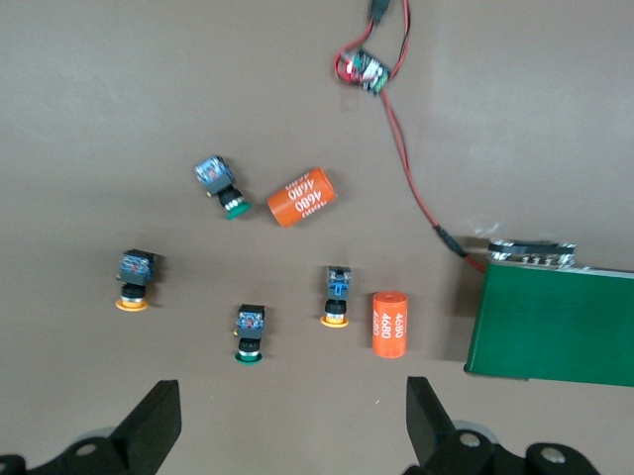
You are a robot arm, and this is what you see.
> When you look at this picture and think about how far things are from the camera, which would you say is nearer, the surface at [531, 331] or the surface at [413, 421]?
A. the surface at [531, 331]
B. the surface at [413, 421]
B. the surface at [413, 421]
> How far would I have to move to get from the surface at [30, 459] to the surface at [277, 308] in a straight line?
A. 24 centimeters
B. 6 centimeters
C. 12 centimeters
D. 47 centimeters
D. 47 centimeters
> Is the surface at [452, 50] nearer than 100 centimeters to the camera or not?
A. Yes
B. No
A. Yes
